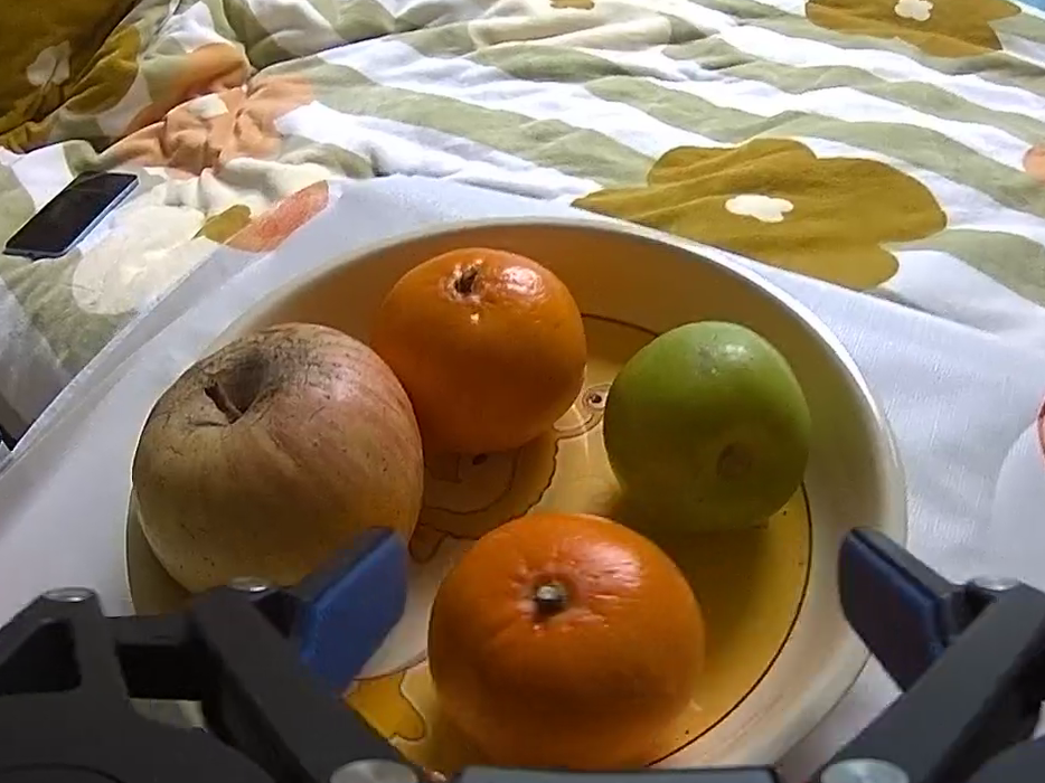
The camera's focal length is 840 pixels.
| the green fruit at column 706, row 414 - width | 5.1 cm |
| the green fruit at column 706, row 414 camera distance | 19.4 cm |
